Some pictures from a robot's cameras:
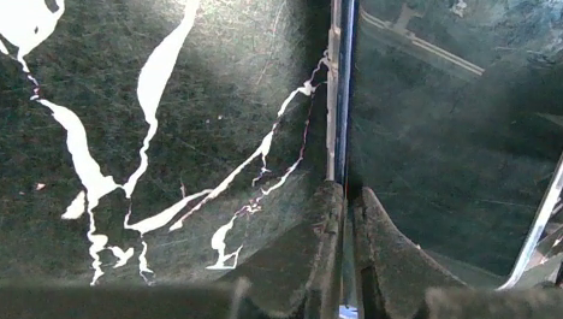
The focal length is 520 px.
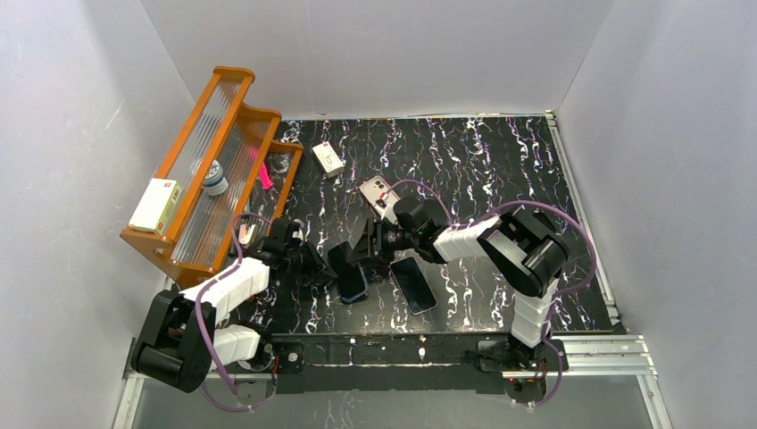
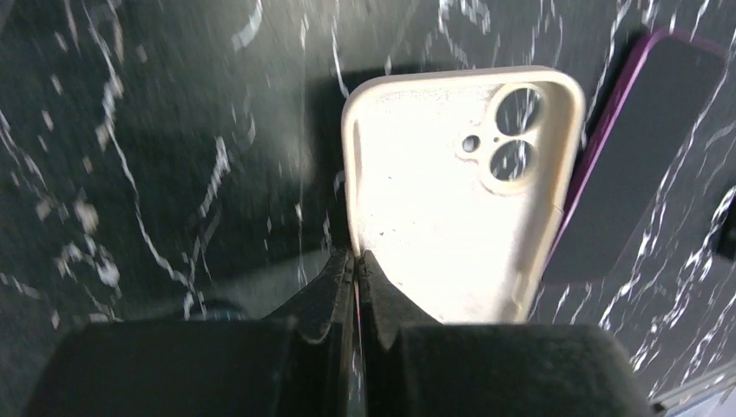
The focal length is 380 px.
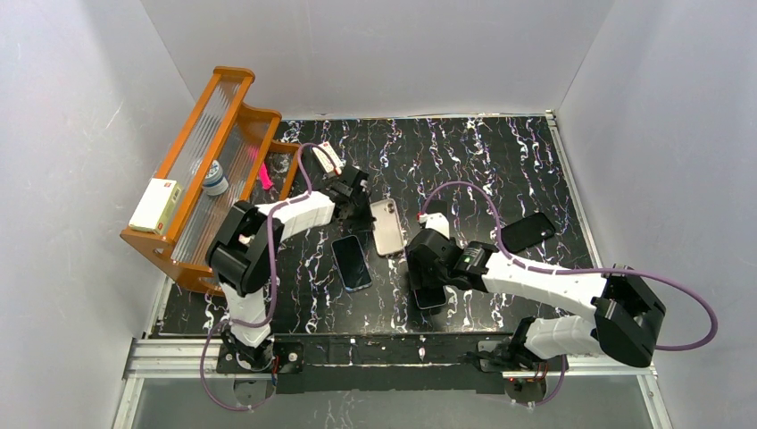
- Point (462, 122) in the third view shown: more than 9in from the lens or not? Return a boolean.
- False
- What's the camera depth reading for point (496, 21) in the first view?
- Roughly 4.6in.
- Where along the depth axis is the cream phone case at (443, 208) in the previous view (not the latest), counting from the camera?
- I'd estimate 6.1in.
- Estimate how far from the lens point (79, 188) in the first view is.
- It's about 4.8in away.
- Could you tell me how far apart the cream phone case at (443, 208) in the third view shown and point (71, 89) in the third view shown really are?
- approx 5.1in
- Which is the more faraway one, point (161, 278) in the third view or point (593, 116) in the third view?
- My answer is point (593, 116) in the third view.
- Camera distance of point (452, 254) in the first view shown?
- The camera is 7.0in from point (452, 254) in the first view shown.
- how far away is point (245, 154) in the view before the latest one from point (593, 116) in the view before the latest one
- Close to 6.9in.
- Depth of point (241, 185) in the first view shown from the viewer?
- About 5.8in.
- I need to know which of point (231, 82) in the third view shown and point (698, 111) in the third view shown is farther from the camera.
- Looks like point (698, 111) in the third view shown.
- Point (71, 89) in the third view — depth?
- I'd estimate 4.1in.
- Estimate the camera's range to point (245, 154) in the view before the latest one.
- Depth: 5.1in.
